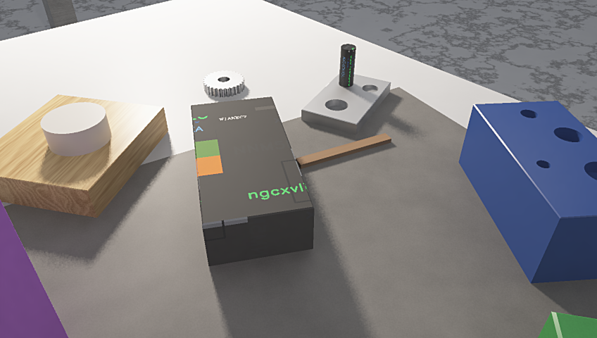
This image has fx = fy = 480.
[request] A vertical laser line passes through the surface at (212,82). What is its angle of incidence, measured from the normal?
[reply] 0°
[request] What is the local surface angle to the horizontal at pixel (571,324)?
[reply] 0°
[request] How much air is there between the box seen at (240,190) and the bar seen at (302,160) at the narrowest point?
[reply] 0.9 cm
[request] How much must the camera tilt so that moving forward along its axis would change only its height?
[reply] 53°
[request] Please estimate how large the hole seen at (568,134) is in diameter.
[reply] 1.7 cm
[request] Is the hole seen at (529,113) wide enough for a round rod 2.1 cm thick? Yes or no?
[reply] no
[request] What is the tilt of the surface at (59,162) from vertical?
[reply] 90°
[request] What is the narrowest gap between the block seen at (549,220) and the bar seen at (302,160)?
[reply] 5.4 cm
